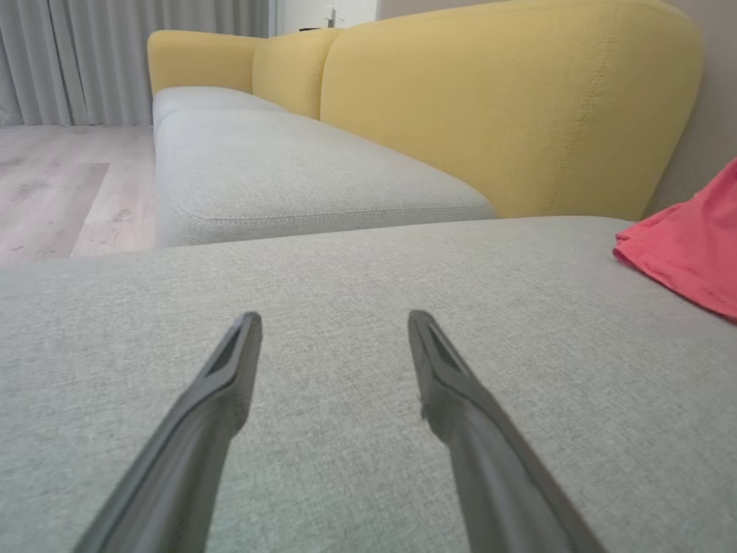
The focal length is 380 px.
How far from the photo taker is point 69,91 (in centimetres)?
258.3

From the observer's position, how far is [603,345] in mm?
219

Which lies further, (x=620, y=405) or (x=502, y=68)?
(x=502, y=68)

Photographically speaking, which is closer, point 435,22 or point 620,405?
point 620,405

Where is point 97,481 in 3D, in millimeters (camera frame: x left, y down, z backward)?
(88, 67, -110)

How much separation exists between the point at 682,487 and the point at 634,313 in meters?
0.137

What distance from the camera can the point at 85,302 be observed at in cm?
19.7

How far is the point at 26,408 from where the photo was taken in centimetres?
12.9

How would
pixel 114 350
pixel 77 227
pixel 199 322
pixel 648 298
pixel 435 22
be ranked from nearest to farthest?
pixel 114 350
pixel 199 322
pixel 648 298
pixel 435 22
pixel 77 227

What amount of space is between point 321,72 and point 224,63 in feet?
3.954

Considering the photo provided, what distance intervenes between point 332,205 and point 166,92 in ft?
6.477

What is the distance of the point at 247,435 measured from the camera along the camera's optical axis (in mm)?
134

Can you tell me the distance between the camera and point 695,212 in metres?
0.336

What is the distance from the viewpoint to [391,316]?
8.46 inches

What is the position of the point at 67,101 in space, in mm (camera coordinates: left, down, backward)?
(2253, -1324, -2605)

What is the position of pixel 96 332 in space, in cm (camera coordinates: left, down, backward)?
(13.6, 2.8, -17.3)

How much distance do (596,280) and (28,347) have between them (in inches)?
14.25

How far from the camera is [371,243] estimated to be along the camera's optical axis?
12.90 inches

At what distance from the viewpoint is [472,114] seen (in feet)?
2.581

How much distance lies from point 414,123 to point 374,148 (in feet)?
0.534

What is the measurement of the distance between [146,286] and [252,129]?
754 millimetres

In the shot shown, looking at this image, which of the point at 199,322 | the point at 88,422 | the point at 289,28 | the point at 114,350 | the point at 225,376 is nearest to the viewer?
the point at 225,376

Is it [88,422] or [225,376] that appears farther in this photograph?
[88,422]
